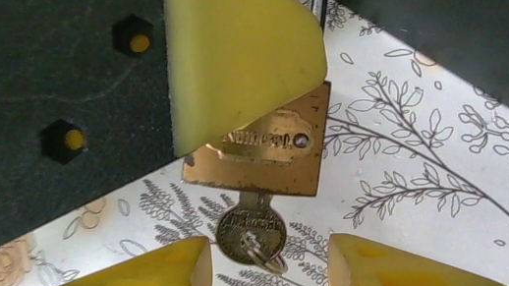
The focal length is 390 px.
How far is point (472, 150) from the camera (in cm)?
12.5
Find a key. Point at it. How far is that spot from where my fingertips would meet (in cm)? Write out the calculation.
Where the fingertips would meet: pixel (270, 255), depth: about 9.3 cm
Key: pixel (250, 231), depth: about 8.8 cm
Ahead = object depth - fingertip depth = 8.8 - 9.3 = -0.5 cm
Right of the fingertips: about -0.5 cm
Down from the fingertips: about -0.7 cm
Total distance = sqrt(ahead^2 + right^2 + down^2) = sqrt((-0.5)^2 + (-0.5)^2 + (-0.7)^2) = 1.0 cm
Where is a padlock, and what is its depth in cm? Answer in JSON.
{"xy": [272, 155], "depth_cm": 8.4}
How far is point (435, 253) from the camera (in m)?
0.120
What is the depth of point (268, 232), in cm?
8.8
